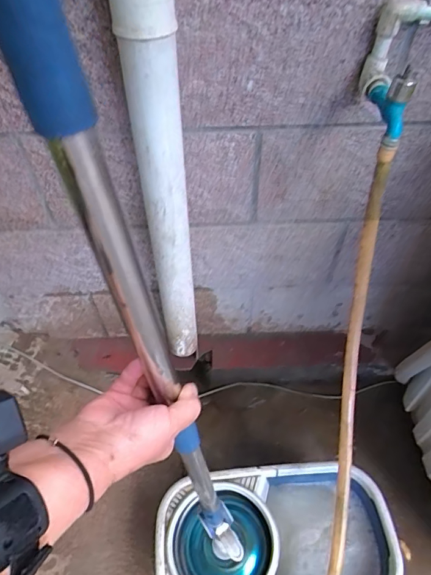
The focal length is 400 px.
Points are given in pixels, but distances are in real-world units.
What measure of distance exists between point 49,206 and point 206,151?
354mm

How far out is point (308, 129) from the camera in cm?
68.0

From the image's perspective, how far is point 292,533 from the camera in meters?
0.854

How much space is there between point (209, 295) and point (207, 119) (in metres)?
0.474

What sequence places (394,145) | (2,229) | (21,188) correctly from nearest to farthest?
(394,145)
(21,188)
(2,229)

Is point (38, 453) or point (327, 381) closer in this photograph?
point (38, 453)

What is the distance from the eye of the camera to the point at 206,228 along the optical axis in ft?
2.801

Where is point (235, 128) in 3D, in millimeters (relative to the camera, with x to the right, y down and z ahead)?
(34, -274, 689)

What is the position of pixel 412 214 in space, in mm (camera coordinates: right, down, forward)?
(407, -150, 824)

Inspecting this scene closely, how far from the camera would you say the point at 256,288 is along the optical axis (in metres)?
1.022

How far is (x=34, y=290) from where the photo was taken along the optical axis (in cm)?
101.8

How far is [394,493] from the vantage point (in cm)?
101.9

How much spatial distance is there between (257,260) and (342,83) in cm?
41.6

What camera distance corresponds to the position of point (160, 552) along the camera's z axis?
76.7 cm

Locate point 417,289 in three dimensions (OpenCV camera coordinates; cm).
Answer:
(52.9, 0.6, 105.0)

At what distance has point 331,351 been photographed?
113.9 centimetres

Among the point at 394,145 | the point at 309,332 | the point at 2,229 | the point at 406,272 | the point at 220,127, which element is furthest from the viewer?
the point at 309,332

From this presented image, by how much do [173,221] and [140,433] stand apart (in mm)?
469

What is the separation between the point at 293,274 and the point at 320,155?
0.333m

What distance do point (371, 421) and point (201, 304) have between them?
23.18 inches

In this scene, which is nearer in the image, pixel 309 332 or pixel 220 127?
pixel 220 127

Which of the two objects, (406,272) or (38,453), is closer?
(38,453)

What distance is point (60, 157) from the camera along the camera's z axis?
0.188 metres
